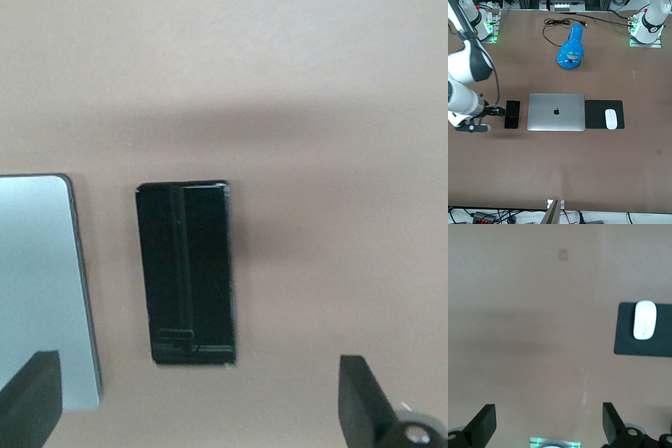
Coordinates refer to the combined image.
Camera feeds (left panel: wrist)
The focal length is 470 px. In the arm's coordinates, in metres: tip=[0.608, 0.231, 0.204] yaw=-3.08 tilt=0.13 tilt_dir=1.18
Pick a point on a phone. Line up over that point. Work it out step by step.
Phone: at (189, 277)
Where the gripper would land: (234, 208)
Error right in the picture ≈ -0.035 m
Error up in the picture ≈ -0.055 m
Picture right, in the arm's axes = (cos(yaw), sin(yaw)) = (cos(-3.08), sin(-3.08)) = (-0.998, -0.062)
Picture up, in the arm's axes = (-sin(yaw), cos(yaw)) = (0.062, -0.998)
Move = error right × picture right + error up × picture up = -0.035 × (-0.998, -0.062) + (-0.055) × (0.062, -0.998) = (0.032, 0.057) m
Goal = tip + move = (0.608, 0.231) + (0.032, 0.057) = (0.640, 0.288) m
Distance to move = √(0.032² + 0.057²) = 0.065 m
Lined up before moving (within 0.02 m)? 0.065 ≥ 0.02, so no
